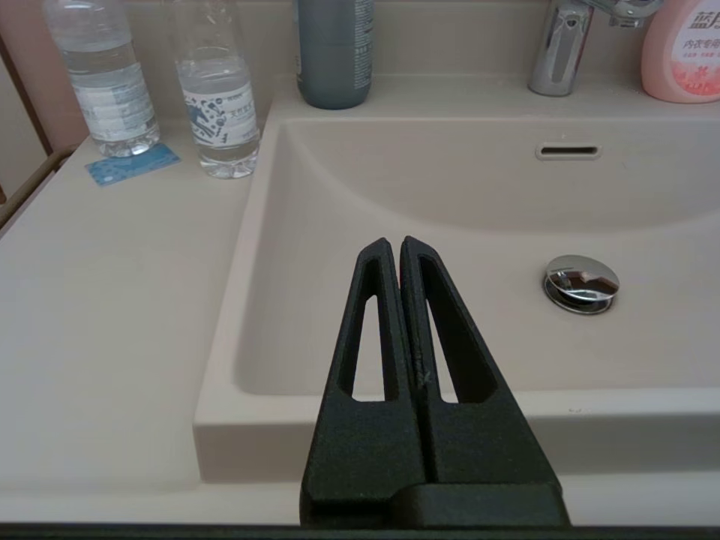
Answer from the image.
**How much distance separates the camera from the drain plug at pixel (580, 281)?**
approximately 45.6 centimetres

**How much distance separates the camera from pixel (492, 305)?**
approximately 44.4 centimetres

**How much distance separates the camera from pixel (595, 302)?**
approximately 44.4 centimetres

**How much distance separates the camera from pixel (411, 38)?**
approximately 52.2 centimetres

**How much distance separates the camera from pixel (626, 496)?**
approximately 24.9 centimetres

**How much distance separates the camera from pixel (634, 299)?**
approximately 45.2 centimetres

